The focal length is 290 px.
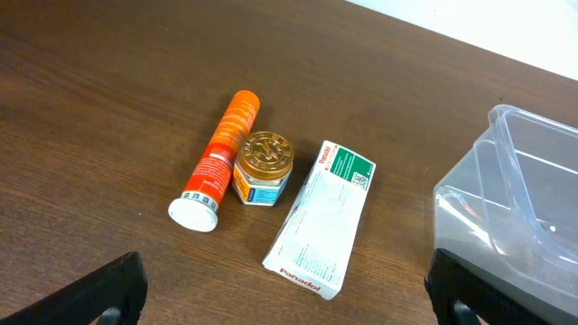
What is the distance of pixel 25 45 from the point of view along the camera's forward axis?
29.5cm

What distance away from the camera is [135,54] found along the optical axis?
32.2 centimetres

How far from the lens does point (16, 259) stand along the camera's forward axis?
0.181 m

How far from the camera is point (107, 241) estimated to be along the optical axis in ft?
0.652

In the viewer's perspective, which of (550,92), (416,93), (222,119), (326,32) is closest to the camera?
(222,119)

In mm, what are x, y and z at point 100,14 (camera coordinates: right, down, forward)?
(-232, -181, 354)

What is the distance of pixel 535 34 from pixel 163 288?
68.2 centimetres

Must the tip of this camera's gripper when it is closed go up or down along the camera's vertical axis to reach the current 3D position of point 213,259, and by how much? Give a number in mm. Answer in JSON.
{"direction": "down", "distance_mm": 34}

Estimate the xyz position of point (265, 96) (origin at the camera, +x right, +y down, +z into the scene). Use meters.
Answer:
(-0.029, -0.075, 0.327)

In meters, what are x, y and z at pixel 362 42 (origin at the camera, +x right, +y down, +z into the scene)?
(0.112, -0.187, 0.454)

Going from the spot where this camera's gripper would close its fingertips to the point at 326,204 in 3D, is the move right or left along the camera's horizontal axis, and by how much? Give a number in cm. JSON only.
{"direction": "right", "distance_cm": 2.8}

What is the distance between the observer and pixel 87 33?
0.327 meters

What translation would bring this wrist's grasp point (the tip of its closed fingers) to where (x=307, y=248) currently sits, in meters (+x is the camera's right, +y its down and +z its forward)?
(0.012, 0.024, 0.103)

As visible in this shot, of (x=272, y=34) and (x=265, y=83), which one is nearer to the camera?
(x=265, y=83)

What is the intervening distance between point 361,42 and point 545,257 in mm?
383

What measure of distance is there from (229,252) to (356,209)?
0.099 meters

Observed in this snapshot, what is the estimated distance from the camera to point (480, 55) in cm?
52.7

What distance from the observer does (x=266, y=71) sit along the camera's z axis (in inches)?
13.99

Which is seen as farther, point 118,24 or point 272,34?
point 272,34

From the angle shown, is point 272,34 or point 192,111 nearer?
point 192,111

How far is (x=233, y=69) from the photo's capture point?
344 mm

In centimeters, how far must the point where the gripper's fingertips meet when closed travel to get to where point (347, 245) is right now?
12.0

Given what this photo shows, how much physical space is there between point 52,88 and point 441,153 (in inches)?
15.82

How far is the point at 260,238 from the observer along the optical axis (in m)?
0.224

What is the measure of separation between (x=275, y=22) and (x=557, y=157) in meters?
0.374

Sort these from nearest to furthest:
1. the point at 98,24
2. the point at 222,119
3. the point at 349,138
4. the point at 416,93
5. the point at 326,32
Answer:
the point at 222,119 → the point at 349,138 → the point at 98,24 → the point at 416,93 → the point at 326,32

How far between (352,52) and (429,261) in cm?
30.7
